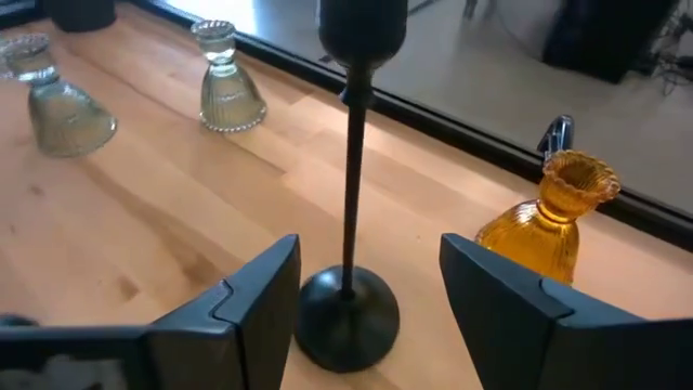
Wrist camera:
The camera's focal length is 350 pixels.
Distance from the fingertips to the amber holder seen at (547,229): 6.6 inches.
